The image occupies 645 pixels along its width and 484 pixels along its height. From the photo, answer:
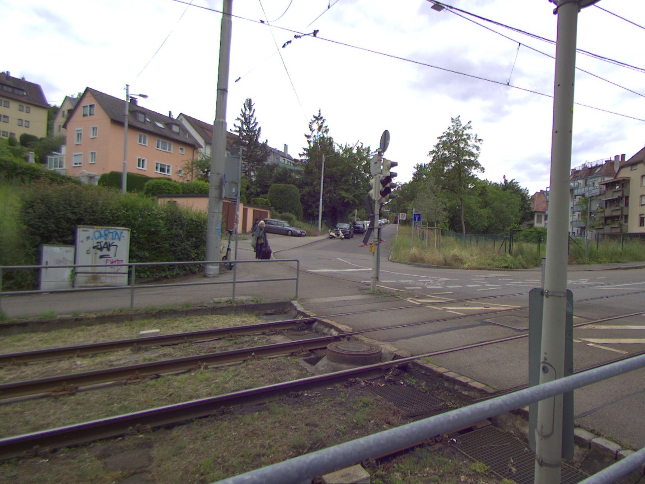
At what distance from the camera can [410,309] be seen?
7.90m

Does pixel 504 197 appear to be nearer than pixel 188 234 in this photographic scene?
No

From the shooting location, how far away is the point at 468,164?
4900 cm

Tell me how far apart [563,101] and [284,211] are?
133 feet

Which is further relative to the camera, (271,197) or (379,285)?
(271,197)

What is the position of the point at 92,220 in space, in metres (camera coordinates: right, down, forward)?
(-5.55, -0.49, 10.04)

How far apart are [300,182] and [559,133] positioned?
5289cm

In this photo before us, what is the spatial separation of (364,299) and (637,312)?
17.7ft

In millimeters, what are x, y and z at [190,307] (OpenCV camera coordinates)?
(-2695, 1306, 8382)

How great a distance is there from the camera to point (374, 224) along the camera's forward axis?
10.6m

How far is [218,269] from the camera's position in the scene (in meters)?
12.4

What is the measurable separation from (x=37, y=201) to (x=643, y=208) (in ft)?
247

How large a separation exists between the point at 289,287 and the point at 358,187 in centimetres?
4111

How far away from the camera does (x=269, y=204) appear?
46334mm

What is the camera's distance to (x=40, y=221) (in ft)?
32.1

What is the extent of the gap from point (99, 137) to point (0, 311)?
45266 millimetres

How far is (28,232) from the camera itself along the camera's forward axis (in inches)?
393

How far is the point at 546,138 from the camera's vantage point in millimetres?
2198

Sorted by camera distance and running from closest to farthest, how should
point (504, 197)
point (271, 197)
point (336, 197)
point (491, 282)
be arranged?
point (491, 282)
point (271, 197)
point (336, 197)
point (504, 197)

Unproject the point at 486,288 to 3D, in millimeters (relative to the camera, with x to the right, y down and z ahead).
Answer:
(4479, 1232, 10540)

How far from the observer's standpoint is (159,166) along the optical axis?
5422cm

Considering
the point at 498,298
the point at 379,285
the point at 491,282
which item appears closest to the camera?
the point at 498,298

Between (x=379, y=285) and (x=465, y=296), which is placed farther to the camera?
(x=379, y=285)
